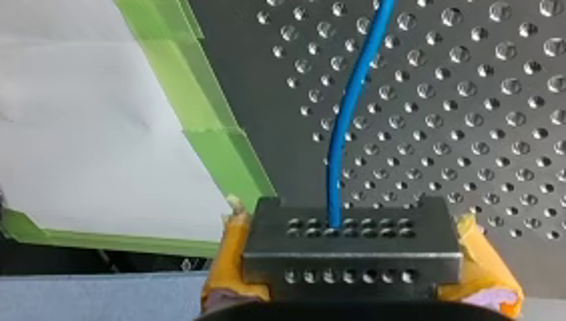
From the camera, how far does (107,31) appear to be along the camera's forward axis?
0.343 m

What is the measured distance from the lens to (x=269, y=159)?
1.231 feet

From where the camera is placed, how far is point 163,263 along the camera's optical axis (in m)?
0.581

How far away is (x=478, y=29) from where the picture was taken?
25.9cm

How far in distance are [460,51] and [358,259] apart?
0.624 ft

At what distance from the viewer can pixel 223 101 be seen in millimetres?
350

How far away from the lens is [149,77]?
1.173 feet

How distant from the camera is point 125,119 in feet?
1.314

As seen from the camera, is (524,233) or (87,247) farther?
(87,247)

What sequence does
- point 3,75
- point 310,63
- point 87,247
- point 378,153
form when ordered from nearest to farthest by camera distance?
1. point 310,63
2. point 378,153
3. point 3,75
4. point 87,247

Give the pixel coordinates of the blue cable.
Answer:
(364,67)

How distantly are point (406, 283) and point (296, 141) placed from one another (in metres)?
0.251

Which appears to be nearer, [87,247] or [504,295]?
[504,295]

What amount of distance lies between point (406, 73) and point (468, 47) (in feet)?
0.123

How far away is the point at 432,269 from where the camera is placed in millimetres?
105

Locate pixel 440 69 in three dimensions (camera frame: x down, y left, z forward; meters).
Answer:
(-0.044, -0.075, 0.282)

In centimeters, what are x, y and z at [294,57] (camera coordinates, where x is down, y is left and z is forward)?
(-5.2, -0.6, 30.5)

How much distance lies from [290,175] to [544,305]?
0.205 metres
